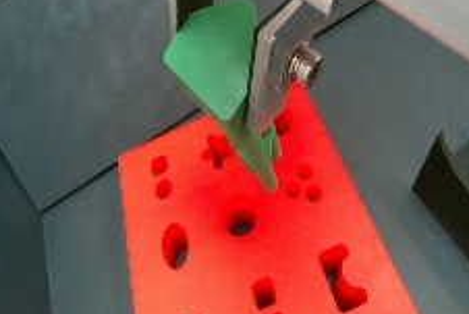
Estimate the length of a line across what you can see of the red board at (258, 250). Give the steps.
True size ≈ 23.0 cm
Edge pixels: (134, 309), (362, 202)
Size in the image = sqrt((362 - 134)^2 + (309 - 202)^2) = 252 px
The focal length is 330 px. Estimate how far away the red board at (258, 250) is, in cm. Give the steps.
Depth = focal length * true size / size in the image = 330 * 23.0 / 252 = 30.1 cm
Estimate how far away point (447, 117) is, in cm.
38.5
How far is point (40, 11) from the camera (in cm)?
40.9
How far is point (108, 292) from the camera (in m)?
0.373
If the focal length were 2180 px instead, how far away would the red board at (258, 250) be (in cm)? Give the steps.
Depth = focal length * true size / size in the image = 2180 * 23.0 / 252 = 199.0 cm
